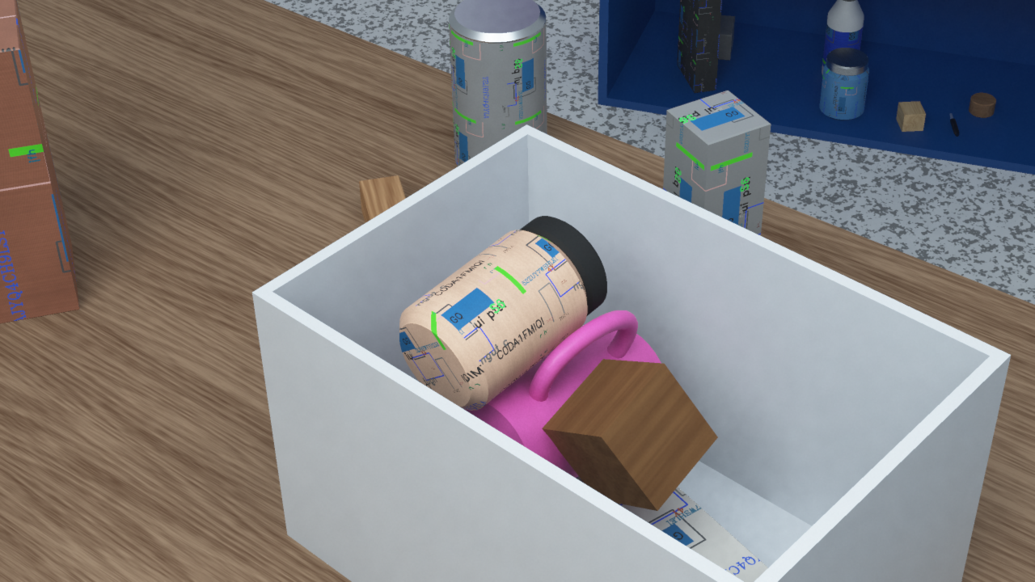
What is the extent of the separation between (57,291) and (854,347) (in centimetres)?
51.9

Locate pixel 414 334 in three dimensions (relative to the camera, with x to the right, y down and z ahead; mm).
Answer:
(-49, 21, 803)

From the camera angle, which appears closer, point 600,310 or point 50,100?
point 600,310

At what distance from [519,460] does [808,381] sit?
206 mm

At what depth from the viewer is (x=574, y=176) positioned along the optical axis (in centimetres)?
91.3

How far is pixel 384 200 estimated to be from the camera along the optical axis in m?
1.127

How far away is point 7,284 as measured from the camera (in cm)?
105.3

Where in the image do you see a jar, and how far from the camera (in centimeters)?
[502, 312], 79.5 centimeters

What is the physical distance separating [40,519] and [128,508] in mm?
49

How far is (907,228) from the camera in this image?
2337 mm

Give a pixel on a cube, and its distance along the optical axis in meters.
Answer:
(631,432), 0.792 meters

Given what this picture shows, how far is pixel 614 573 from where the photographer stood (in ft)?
2.341

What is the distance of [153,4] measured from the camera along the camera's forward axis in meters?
1.401

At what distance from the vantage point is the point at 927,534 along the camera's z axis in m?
0.787

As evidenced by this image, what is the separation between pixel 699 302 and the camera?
89.1cm

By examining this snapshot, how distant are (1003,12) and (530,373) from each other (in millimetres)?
1975

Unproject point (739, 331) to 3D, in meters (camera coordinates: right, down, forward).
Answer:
(0.117, 0.021, 0.881)

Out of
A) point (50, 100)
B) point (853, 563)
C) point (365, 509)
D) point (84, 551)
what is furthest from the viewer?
point (50, 100)

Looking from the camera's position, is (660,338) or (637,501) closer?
(637,501)
